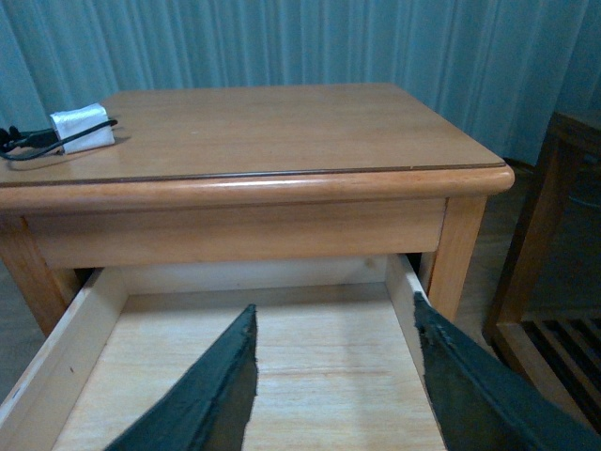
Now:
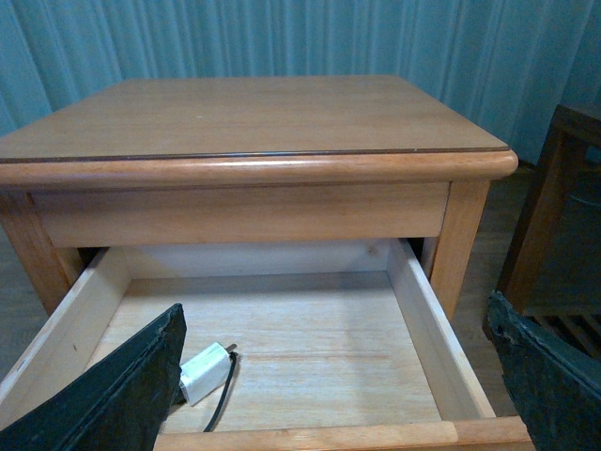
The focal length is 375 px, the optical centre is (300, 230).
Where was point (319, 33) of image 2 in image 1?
[315, 38]
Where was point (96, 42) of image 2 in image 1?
[91, 51]
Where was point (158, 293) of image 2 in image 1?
[155, 309]
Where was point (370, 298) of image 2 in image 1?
[368, 311]
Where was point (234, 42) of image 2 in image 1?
[229, 49]
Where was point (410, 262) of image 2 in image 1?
[408, 276]
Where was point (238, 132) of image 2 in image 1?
[232, 149]
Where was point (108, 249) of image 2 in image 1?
[103, 269]
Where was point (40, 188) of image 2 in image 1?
[34, 211]
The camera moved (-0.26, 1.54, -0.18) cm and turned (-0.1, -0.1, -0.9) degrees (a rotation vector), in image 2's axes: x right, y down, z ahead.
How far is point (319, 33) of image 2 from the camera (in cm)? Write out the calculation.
Same point in image 1: (315, 38)
Lens distortion: small
Without the rotation = (315, 38) rotated by (0.1, 0.1, 0.9) degrees = (319, 37)
Disparity in y = 37 − 33 = 4 px, too small to triangulate
Depth by eye ≈ 114.4 cm
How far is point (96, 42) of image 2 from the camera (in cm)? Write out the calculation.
Same point in image 1: (91, 51)
Lens distortion: small
Without the rotation = (91, 51) rotated by (0.1, 0.1, 0.9) degrees = (95, 47)
Disparity in y = 47 − 42 = 5 px, too small to triangulate
Depth by eye ≈ 109.4 cm
